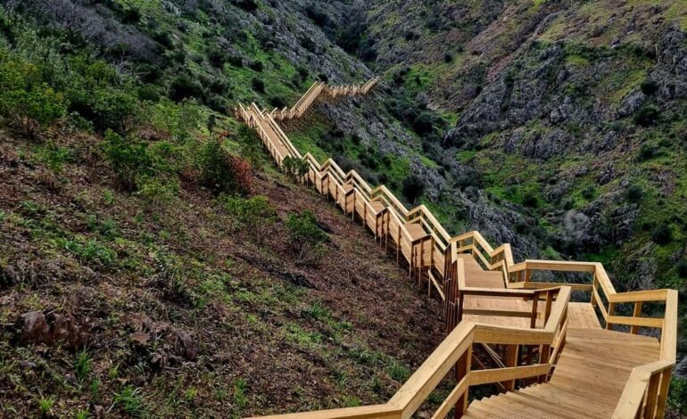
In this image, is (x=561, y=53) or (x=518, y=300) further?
(x=561, y=53)

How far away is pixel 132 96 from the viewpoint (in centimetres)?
1230

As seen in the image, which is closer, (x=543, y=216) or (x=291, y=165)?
(x=291, y=165)

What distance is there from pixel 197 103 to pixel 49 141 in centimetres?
1371

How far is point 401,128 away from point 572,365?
144 ft

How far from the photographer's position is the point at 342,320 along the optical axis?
8125 millimetres

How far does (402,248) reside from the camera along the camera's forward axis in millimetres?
13438

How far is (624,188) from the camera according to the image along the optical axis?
43625 mm

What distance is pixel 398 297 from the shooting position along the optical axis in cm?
1104

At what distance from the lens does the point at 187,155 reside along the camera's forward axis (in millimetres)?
12023

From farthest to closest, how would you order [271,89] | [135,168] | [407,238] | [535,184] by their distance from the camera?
[535,184] → [271,89] → [407,238] → [135,168]

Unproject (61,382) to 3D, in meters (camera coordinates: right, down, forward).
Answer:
(-2.03, 1.24, 3.65)

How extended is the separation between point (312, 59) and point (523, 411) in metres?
47.6

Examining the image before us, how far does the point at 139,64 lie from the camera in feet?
67.0

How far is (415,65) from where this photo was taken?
79688mm

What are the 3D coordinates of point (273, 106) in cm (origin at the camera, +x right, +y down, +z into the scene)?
(-448, -659, 3244)

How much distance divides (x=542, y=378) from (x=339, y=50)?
209 feet

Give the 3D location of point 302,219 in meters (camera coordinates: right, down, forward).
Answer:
(-0.84, 0.21, 10.34)

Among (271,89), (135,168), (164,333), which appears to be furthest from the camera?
(271,89)

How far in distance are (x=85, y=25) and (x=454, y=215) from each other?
22.5 m

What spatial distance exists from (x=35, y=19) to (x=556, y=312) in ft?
60.3

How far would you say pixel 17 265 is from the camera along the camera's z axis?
4500mm

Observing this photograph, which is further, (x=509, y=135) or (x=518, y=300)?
(x=509, y=135)
